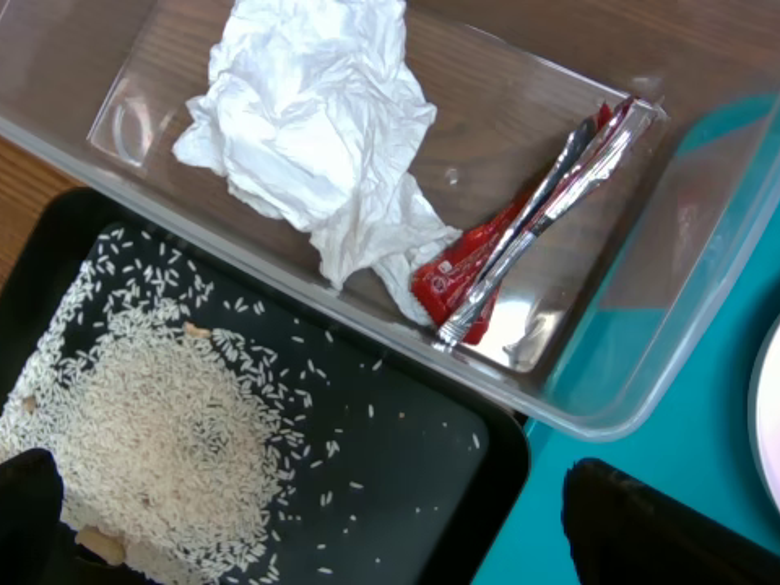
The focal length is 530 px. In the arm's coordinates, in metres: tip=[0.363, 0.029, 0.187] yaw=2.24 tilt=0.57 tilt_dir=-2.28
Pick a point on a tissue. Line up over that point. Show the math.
Tissue: at (311, 114)
Where the gripper would land: (354, 392)
Error right in the picture ≈ -0.022 m
Error up in the picture ≈ 0.142 m
Picture right, in the arm's axes = (cos(yaw), sin(yaw)) = (cos(2.24), sin(2.24)) = (-0.620, 0.784)
Picture up, in the arm's axes = (-sin(yaw), cos(yaw)) = (-0.784, -0.620)
Move = error right × picture right + error up × picture up = -0.022 × (-0.620, 0.784) + 0.142 × (-0.784, -0.620) = (-0.098, -0.105) m
Goal = tip + move = (0.363, 0.029) + (-0.098, -0.105) = (0.265, -0.076) m
Distance to move = √((-0.098)² + (-0.105)²) = 0.144 m
Lined up already (within 0.02 m)? 0.144 ≥ 0.02, so no
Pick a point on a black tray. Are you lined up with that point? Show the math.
Black tray: at (408, 455)
Where the gripper would land: (354, 392)
Error right in the picture ≈ 0.029 m
Error up in the picture ≈ -0.033 m
Picture right, in the arm's axes = (cos(yaw), sin(yaw)) = (cos(2.24), sin(2.24)) = (-0.620, 0.784)
Picture up, in the arm's axes = (-sin(yaw), cos(yaw)) = (-0.784, -0.620)
Move = error right × picture right + error up × picture up = 0.029 × (-0.620, 0.784) + (-0.033) × (-0.784, -0.620) = (0.008, 0.043) m
Goal = tip + move = (0.363, 0.029) + (0.008, 0.043) = (0.371, 0.072) m
Distance to move = √(0.008² + 0.043²) = 0.044 m
Lined up (within 0.02 m)? 0.044 ≥ 0.02, so no
